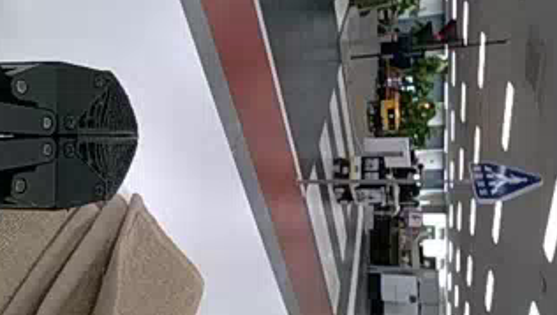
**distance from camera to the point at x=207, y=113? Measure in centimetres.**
51 cm

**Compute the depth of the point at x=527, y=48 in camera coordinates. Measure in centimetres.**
542 cm

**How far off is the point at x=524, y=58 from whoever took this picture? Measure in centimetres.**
557 cm

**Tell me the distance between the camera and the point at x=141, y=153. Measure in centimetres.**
39 cm

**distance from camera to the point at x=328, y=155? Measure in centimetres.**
540 cm

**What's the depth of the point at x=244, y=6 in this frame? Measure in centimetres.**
270 cm

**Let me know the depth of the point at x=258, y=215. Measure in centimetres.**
285 cm

